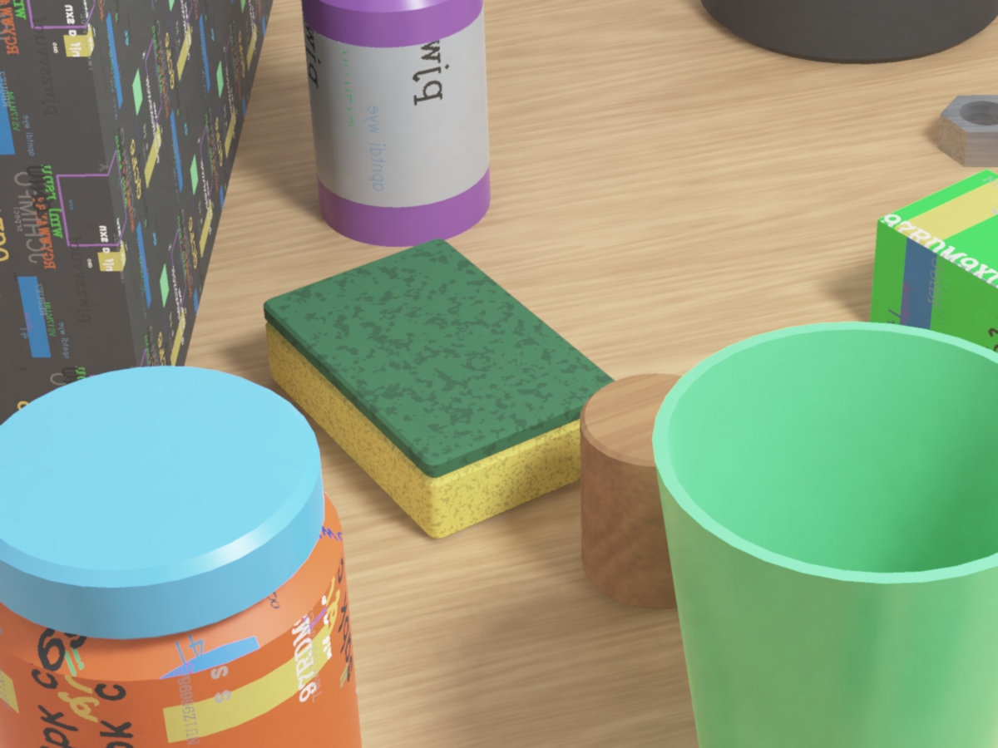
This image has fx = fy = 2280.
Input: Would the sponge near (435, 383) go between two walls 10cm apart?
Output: yep
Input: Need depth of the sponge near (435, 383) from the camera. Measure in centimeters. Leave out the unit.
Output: 62.3
